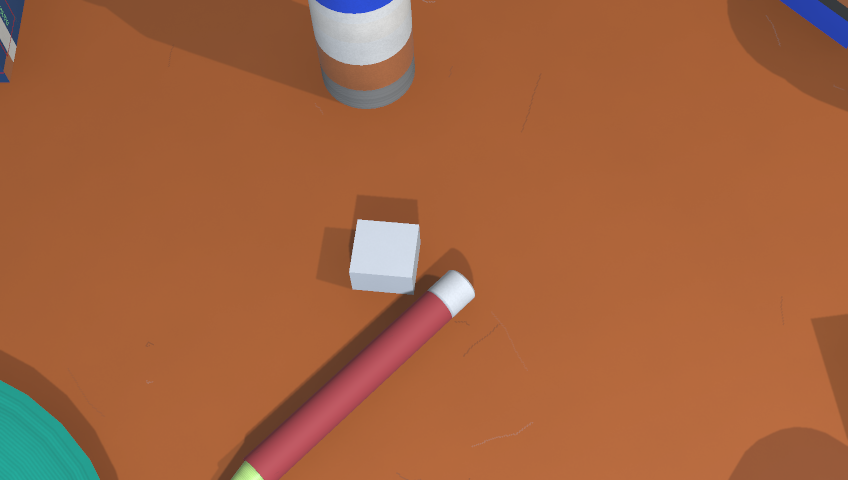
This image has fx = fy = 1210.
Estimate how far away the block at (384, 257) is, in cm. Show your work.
True size: about 3.0 cm
Edge pixels: (381, 291), (388, 222)
Size in pixels = sqrt((388 - 381)^2 + (291 - 222)^2) = 69 px
Distance = focal length * true size / size in pixels = 1210 * 3.0 / 69 = 52.6 cm
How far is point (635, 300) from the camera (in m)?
0.521
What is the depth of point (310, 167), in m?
0.558
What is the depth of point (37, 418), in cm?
48.9
